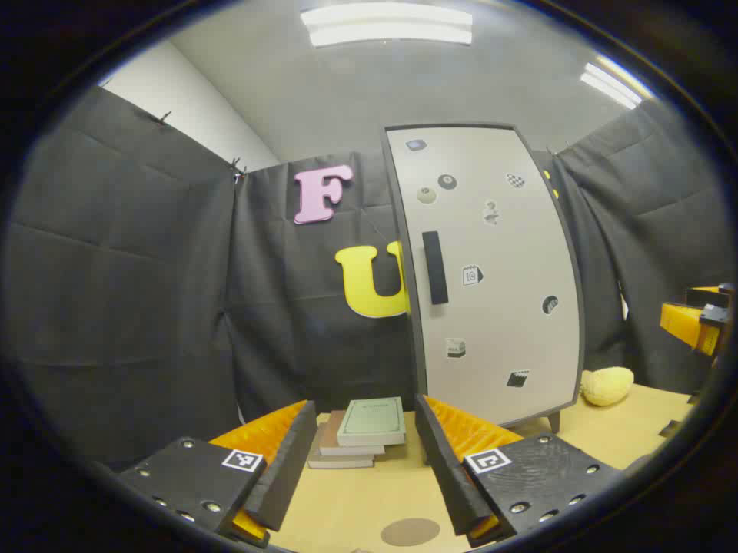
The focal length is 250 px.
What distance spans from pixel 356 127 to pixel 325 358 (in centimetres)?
251.0

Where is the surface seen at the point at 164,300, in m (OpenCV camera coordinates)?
(-0.699, 0.091, 0.624)

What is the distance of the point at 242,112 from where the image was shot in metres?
1.624

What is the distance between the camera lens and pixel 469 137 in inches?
19.80

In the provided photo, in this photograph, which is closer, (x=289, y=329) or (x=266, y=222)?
(x=289, y=329)

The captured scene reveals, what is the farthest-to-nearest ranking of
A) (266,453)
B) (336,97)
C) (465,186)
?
(336,97)
(465,186)
(266,453)

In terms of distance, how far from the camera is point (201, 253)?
2.785ft

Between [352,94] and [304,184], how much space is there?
1.507 metres

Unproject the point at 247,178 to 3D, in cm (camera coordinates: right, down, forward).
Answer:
(-66.2, -60.9, 112.4)

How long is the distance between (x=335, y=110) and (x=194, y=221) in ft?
6.345

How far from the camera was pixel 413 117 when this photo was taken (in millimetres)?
1991

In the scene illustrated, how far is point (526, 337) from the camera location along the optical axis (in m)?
0.411

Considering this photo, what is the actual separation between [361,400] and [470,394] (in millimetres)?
456

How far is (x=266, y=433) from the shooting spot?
9.2cm

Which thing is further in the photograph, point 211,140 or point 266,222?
point 211,140

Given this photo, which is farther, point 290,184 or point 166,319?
point 290,184

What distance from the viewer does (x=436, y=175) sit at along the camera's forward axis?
1.612 feet

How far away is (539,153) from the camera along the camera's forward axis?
1125 mm

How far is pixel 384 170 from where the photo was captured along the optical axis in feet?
3.581

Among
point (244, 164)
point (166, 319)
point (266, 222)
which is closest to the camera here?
point (166, 319)

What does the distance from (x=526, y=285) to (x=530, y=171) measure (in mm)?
317

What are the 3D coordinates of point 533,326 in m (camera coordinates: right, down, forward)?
(0.338, 0.115, 0.412)

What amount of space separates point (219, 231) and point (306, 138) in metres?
1.996
